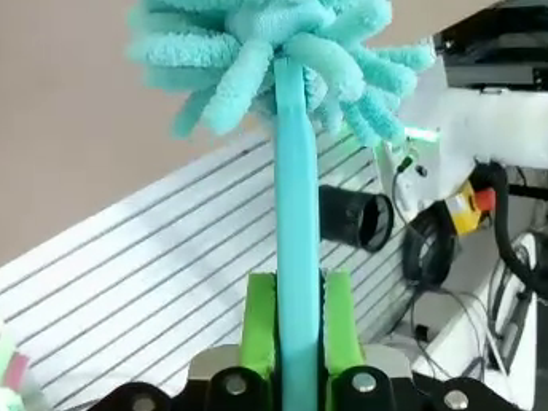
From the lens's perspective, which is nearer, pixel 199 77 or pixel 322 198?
pixel 199 77

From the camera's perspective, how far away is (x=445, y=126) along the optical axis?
844 mm

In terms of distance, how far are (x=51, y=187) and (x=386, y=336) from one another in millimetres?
733

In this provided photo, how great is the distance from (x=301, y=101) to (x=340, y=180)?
730 millimetres

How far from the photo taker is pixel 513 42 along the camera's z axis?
2317 mm

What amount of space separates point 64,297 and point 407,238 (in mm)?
620

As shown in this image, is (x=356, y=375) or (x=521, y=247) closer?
(x=356, y=375)

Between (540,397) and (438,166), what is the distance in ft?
8.41

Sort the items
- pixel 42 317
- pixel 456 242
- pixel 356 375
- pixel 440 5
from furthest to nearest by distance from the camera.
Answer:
pixel 456 242
pixel 440 5
pixel 42 317
pixel 356 375

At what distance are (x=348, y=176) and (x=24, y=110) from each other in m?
0.56

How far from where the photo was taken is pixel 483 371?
3.436 ft

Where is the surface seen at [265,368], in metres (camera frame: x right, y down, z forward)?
(-0.002, 0.032, 0.112)

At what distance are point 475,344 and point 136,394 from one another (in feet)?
3.39

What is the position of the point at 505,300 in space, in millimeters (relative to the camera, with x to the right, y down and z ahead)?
(465, 198, 1094)

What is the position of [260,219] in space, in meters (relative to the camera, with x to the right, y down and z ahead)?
(-0.018, 0.018, 0.756)

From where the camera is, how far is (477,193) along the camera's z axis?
1012mm

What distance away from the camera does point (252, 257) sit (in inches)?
29.93

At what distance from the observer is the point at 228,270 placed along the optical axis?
0.73m

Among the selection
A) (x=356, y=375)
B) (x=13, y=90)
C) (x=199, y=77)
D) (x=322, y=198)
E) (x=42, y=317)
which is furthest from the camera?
(x=322, y=198)

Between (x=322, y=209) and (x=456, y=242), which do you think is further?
(x=456, y=242)

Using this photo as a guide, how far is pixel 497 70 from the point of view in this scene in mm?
1933

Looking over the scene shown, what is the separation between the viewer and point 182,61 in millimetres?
131

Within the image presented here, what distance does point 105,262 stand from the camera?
2.011 ft
